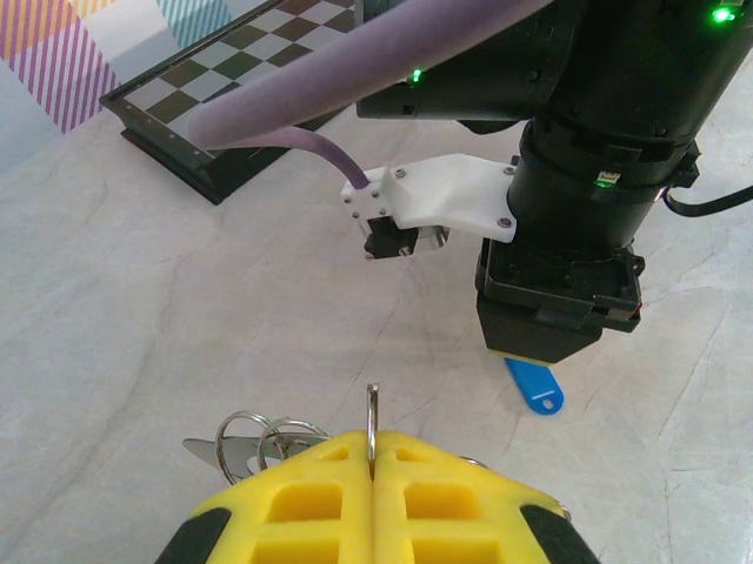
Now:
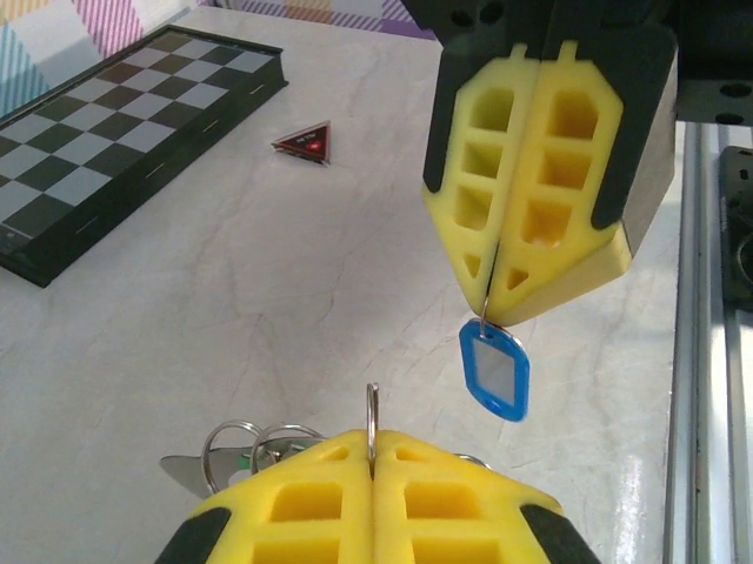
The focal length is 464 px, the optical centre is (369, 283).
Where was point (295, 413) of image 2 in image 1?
[439, 362]
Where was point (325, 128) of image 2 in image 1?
hidden
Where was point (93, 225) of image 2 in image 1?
[263, 151]
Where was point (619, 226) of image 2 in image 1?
moved
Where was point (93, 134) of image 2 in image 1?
[270, 64]
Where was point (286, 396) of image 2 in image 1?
[431, 345]
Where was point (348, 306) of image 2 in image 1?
hidden
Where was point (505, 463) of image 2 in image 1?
[665, 463]
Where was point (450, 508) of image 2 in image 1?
on the gripper
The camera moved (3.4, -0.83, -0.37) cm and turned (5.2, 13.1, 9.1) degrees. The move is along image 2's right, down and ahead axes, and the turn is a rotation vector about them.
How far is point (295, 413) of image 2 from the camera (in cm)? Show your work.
In image 1: (439, 362)
Lens distortion: small
With the camera's turn undone = (439, 362) rotated by (-5.2, -13.1, -9.1) degrees = (348, 401)
Parallax in x = 348 - 295 = 53 px
Pixels from centre = 348 - 369 = -21 px
Depth = (focal length * move right - pixels from centre * move ahead) / parallax = (464 * 3.4 - (-21) * (-0.37)) / 53 = (1577.6 - 7.77) / 53 = 1569.83 / 53 = 29.6 cm
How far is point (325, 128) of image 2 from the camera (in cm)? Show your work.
In image 1: hidden, so can't triangulate
Estimated depth ≈ 48.2 cm
